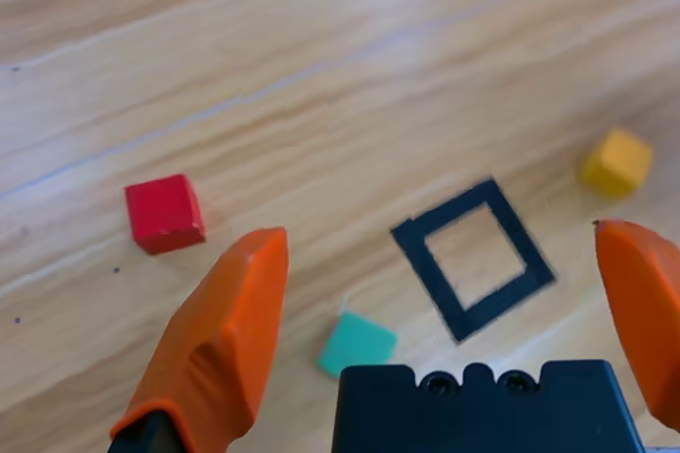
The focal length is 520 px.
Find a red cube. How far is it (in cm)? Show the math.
Pixel: (163, 213)
Endpoints: (156, 179), (173, 251)
Span in the image = √((173 − 156)² + (251 − 179)²) = 74 px
Actual span ≈ 5.3 cm
Distance from the camera = focal length × actual span ÷ span in the image = 520 × 5.3 ÷ 74 = 37.2 cm
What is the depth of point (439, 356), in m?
0.387
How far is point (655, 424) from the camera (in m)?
0.393
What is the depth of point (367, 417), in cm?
7.3
